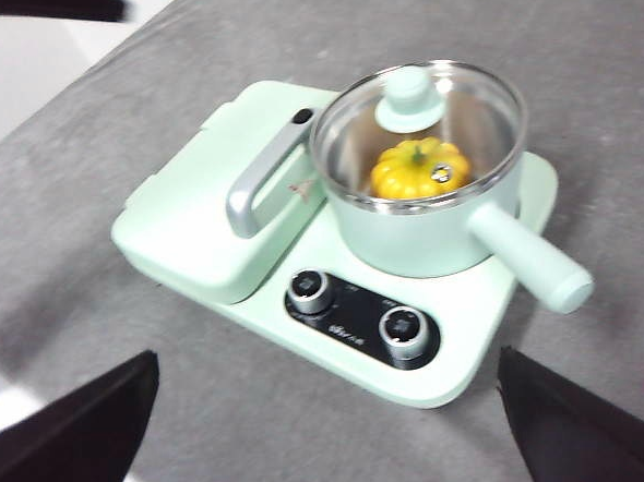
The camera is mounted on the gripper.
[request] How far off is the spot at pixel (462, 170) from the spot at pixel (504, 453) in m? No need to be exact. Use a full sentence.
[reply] The real-world distance between the spot at pixel (504, 453) and the spot at pixel (462, 170) is approximately 0.21 m.
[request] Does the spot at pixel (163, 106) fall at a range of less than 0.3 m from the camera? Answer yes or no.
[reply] no
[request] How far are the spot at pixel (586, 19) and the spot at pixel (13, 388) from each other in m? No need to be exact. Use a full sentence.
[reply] The direct distance between the spot at pixel (586, 19) and the spot at pixel (13, 388) works out to 0.78 m.
